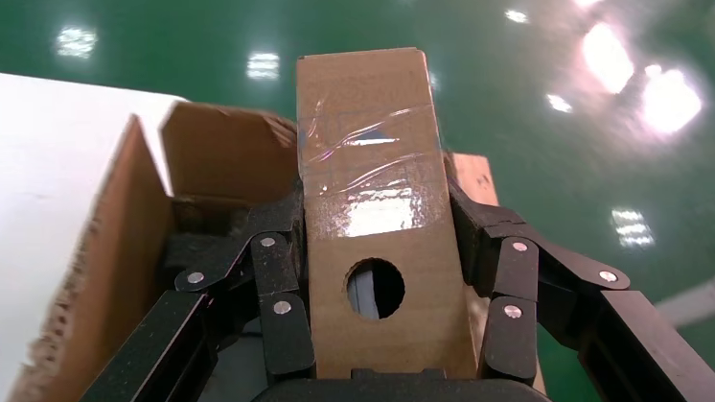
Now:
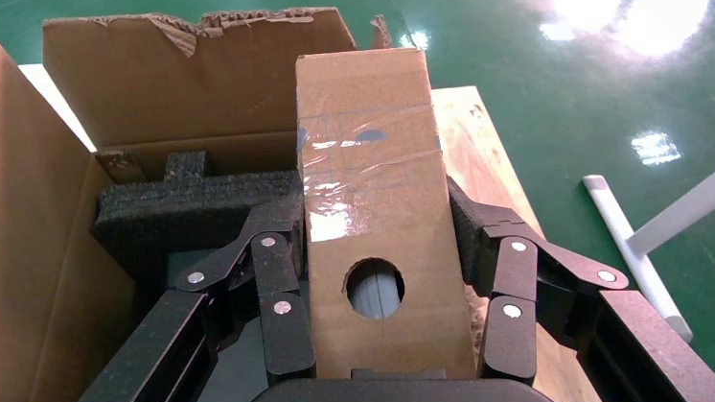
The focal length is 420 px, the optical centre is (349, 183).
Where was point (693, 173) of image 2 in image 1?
[669, 276]
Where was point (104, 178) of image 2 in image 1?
[174, 223]
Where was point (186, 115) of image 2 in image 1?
[260, 184]
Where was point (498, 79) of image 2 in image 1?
[507, 151]
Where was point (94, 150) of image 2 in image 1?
[171, 195]
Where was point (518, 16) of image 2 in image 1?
[536, 94]
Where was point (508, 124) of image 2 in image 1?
[508, 196]
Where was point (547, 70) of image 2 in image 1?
[553, 151]
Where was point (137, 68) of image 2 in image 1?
[236, 146]
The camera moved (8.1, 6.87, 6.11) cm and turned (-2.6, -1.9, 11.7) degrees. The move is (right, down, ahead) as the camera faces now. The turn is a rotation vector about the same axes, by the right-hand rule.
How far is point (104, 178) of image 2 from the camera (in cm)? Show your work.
Same point in image 1: (174, 223)
Lens distortion: small
With the camera's turn undone = (174, 223) rotated by (2.6, 1.9, -11.7) degrees = (200, 236)
Disparity in x = 200 - 104 = 96 px
Pixels from centre = 200 - 349 = -149 px
Depth = (focal length × move right - pixels from centre × move ahead) / disparity = (420 × 8.1 - (-149) × 6.11) / 96 = (3402 - (-910.39)) / 96 = 4312.39 / 96 = 44.9 cm
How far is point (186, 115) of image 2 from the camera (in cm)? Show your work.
Same point in image 1: (260, 184)
Lens distortion: small
With the camera's turn undone = (260, 184) rotated by (2.6, 1.9, -11.7) degrees = (274, 182)
Disparity in x = 274 - 186 = 88 px
Pixels from centre = 274 - 349 = -75 px
Depth = (focal length × move right - pixels from centre × move ahead) / disparity = (420 × 8.1 - (-75) × 6.11) / 88 = (3402 - (-458.25)) / 88 = 3860.25 / 88 = 43.9 cm
